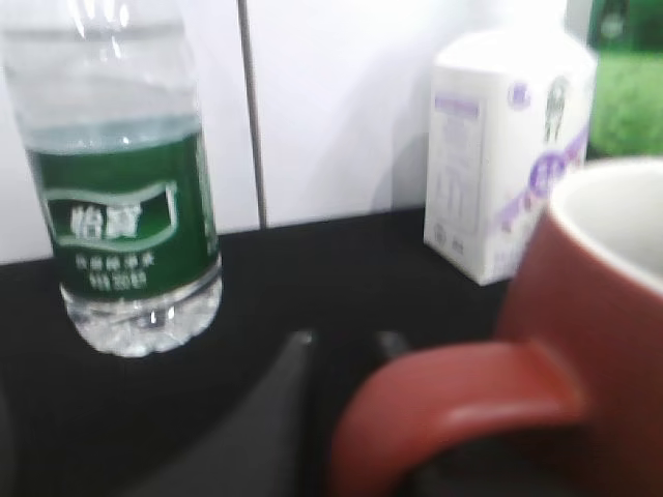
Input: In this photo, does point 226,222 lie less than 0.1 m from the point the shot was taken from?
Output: no
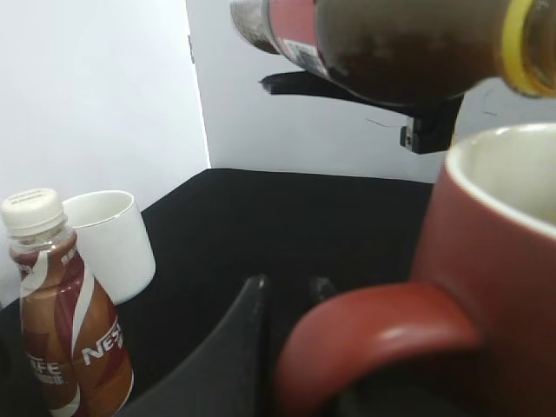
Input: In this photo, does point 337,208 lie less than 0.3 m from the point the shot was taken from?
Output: no
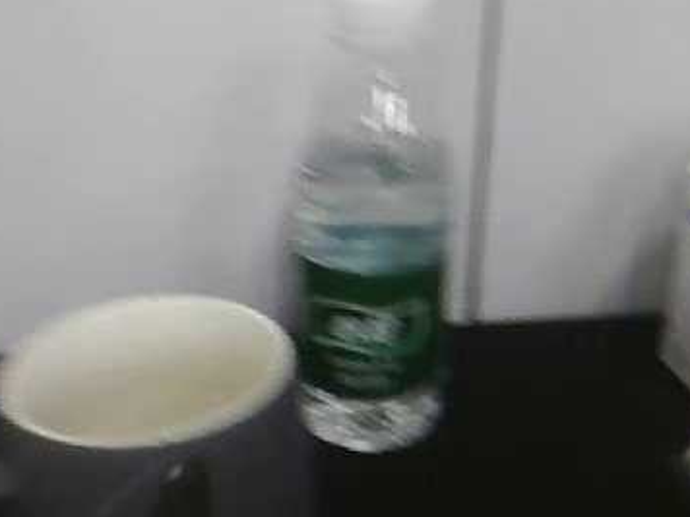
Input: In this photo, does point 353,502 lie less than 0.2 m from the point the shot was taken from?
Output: no
